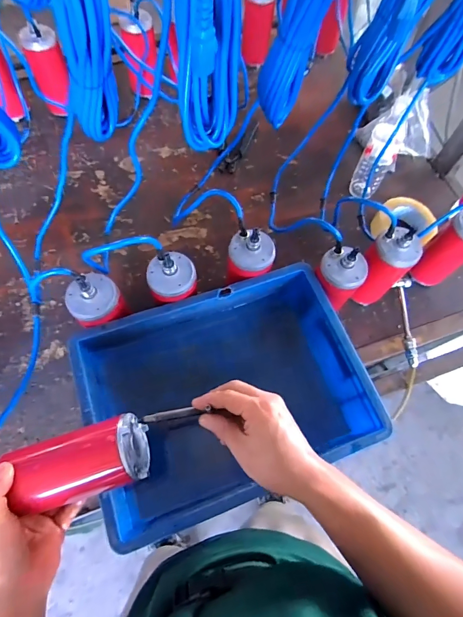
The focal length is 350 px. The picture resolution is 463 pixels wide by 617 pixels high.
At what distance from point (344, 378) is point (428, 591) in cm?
29.0

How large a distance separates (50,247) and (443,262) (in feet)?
2.623

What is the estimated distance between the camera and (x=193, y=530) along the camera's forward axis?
122.0 centimetres

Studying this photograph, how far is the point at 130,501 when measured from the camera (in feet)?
1.659

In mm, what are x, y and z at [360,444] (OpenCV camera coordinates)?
(178, 188, 481)

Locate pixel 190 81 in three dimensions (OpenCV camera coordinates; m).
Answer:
(-0.047, -0.258, 0.395)

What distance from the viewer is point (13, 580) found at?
34.6 cm

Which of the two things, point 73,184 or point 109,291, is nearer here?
point 109,291

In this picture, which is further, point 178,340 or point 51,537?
point 178,340

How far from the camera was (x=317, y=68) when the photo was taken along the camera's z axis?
0.992 metres

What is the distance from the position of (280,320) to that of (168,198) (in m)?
0.398

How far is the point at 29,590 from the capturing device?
0.354m

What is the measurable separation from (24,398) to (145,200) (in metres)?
0.471

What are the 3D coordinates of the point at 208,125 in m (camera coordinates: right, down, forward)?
(-0.030, -0.241, 0.456)

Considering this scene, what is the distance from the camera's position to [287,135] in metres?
0.864

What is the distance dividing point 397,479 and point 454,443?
298 millimetres

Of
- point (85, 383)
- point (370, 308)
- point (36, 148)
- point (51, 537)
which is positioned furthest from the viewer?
point (36, 148)

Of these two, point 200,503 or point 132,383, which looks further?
point 132,383

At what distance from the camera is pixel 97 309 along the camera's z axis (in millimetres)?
510

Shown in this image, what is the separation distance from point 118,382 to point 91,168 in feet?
1.702

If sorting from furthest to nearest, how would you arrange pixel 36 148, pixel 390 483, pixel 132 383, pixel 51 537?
pixel 390 483 → pixel 36 148 → pixel 132 383 → pixel 51 537

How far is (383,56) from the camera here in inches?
17.26

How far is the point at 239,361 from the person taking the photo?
24.20 inches
